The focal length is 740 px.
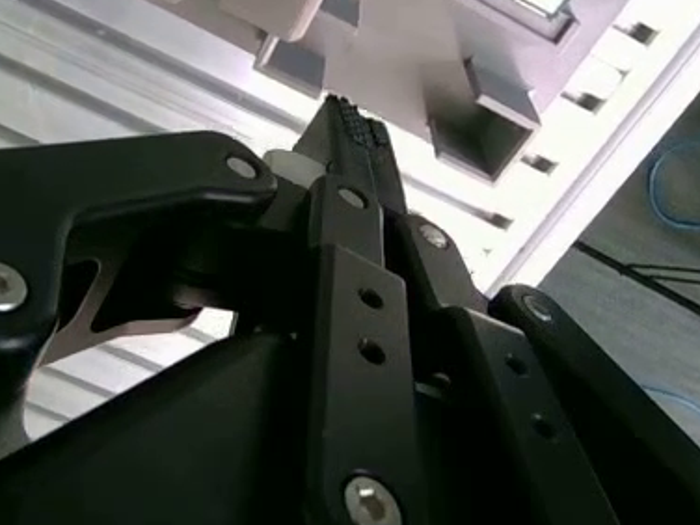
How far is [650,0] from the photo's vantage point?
34.1cm

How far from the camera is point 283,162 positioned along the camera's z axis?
13.7cm

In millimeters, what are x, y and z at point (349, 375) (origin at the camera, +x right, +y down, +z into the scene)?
(0, 12, 82)

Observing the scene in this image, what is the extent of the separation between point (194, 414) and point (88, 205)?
0.031 metres

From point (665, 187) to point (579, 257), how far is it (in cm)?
20.2

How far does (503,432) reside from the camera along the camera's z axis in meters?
0.086

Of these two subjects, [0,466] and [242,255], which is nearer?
[0,466]

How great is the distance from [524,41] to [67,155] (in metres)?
0.292

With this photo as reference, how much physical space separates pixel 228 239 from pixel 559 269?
144.3 cm

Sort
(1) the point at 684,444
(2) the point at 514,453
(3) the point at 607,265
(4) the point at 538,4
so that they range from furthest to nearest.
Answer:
(3) the point at 607,265, (4) the point at 538,4, (1) the point at 684,444, (2) the point at 514,453

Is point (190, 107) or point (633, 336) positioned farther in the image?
point (633, 336)

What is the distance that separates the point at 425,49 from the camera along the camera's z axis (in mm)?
349

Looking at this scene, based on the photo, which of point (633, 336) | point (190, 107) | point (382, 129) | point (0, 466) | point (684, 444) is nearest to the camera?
point (0, 466)

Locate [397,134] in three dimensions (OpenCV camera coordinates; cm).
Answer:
(2.4, -6.6, 38.1)

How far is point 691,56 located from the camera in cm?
35.8

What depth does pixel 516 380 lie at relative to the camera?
0.095m

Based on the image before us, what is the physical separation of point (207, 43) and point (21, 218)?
11.49 inches

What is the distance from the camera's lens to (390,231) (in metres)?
0.131

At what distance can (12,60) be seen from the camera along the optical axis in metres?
0.360

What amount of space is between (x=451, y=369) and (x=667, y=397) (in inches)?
68.43

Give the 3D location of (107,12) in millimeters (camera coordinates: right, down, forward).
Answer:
(-119, -123, 345)

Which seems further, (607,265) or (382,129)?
(607,265)

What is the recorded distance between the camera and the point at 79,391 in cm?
49.4
